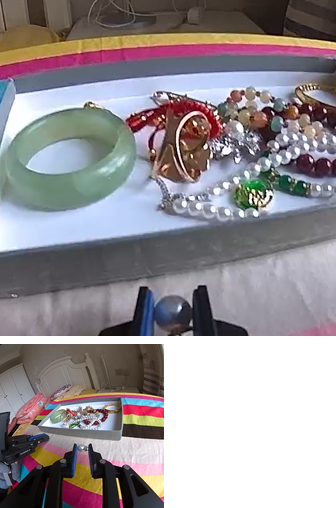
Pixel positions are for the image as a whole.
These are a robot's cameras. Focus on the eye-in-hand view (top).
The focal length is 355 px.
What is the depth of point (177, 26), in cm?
81.4
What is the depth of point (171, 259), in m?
0.15
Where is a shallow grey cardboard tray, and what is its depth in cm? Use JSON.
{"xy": [71, 270], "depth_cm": 14.1}
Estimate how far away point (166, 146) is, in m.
0.18
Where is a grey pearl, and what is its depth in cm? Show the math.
Position in the image: (173, 313)
Edge pixels: (165, 332), (186, 300)
Size in pixels = √((186 − 165)² + (332 − 300)²) = 38 px
Actual size ≈ 1.4 cm
Distance from the camera = focal length × actual size / size in pixels = 355 × 1.4 / 38 = 13.1 cm
